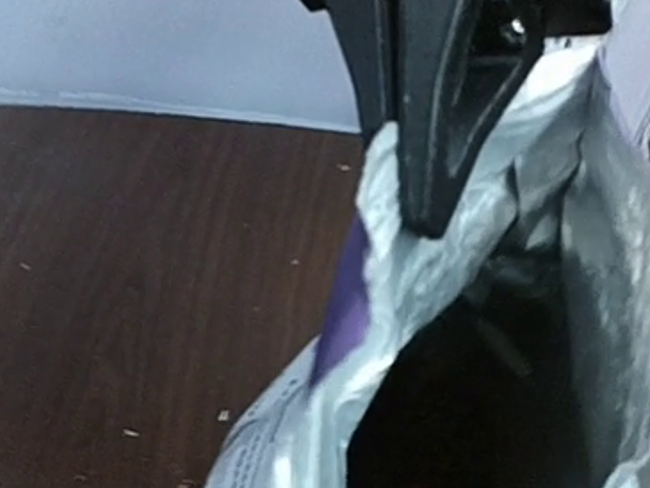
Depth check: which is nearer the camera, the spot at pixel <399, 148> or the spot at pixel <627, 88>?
spot at pixel <399, 148>
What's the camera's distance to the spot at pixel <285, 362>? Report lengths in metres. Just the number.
0.454
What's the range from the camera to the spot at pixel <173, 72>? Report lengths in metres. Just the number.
0.700
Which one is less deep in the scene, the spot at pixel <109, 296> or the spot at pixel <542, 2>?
spot at pixel <542, 2>
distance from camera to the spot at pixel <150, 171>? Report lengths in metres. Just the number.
0.597
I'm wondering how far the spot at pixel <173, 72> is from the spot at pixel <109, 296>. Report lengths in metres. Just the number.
0.332
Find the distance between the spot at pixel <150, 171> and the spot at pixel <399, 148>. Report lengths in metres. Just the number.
0.514
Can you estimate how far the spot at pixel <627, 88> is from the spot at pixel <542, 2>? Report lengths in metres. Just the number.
0.606
